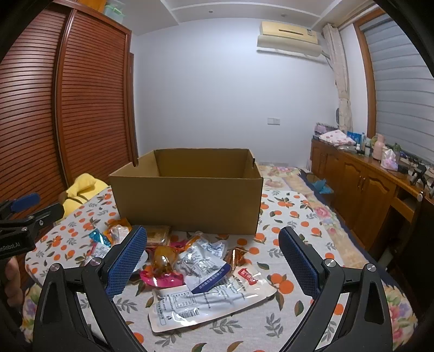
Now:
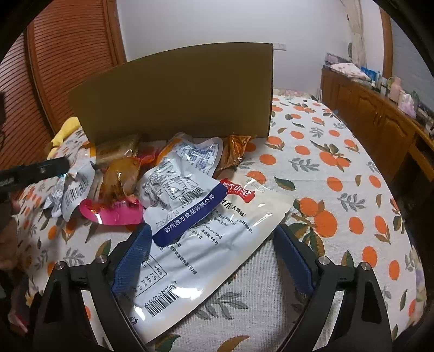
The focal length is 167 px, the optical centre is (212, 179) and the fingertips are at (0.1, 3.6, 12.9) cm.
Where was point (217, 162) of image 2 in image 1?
[224, 255]
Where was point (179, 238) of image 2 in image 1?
[208, 291]
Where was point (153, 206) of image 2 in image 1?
[190, 275]
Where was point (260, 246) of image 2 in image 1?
[249, 307]
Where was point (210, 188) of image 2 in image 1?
[221, 265]
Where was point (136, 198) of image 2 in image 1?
[177, 271]
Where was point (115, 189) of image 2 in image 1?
[166, 267]
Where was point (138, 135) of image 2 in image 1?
[168, 227]
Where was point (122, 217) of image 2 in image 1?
[170, 282]
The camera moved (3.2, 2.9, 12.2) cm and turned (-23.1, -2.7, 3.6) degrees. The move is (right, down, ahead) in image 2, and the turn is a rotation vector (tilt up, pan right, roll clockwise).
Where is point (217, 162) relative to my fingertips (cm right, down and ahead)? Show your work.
Match in image 1: (224, 255)
Lens distortion: too large to triangulate
Depth by eye ≈ 16.4 cm
Right of the camera = (x − centre x) × depth ÷ focal length = (217 − 212) × 16.4 ÷ 167 = 0.5 cm
Down from the camera = (y − centre y) × depth ÷ focal length = (162 − 179) × 16.4 ÷ 167 = -1.7 cm
From the fingertips = (right, down, depth) − fingertips = (0.5, -1.7, 16.4) − (0.1, 3.6, 12.9) = (0.4, -5.3, 3.5) cm
Between the fingers? no
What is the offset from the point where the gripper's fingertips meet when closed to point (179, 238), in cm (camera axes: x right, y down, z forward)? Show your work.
Match in image 1: (208, 291)
Lens distortion: significant, but it mostly cancels in the depth
Without the rotation = (208, 291) rotated by (23.1, 2.7, -3.6) degrees = (220, 211)
Parallax in x = 220 − 179 = 41 px
Pixels from centre = 220 − 212 = 8 px
Depth = (focal length × move right − pixels from centre × move ahead) ÷ parallax = (167 × 3.2 − 8 × 12.2) ÷ 41 = (534.4 − 97.6) ÷ 41 = 436.8 ÷ 41 = 10.7 cm
Right of the camera ≈ -2.2 cm
Down from the camera ≈ 4.0 cm
From the fingertips = (right, down, depth) − fingertips = (-2.2, 4.0, 10.7) − (0.1, 3.6, 12.9) = (-2.3, 0.4, -2.2) cm
Between the fingers? maybe
